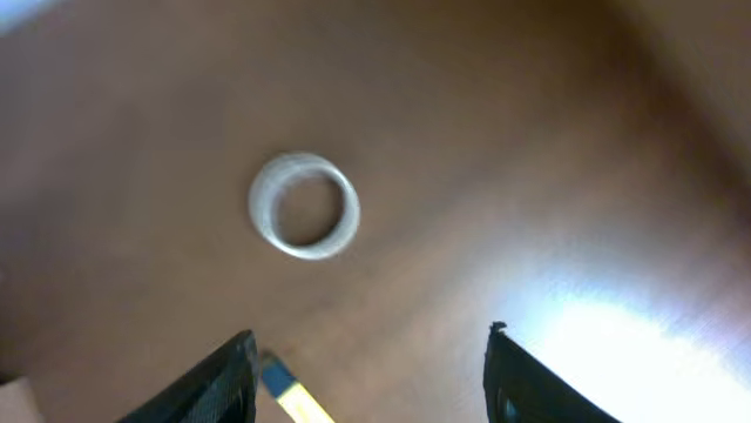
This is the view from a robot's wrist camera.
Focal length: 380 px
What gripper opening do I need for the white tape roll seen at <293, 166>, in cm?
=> 11.2
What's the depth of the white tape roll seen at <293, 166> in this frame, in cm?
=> 38.0
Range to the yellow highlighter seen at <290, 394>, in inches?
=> 14.0
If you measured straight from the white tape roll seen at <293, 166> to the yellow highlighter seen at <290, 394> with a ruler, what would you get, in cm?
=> 21.8
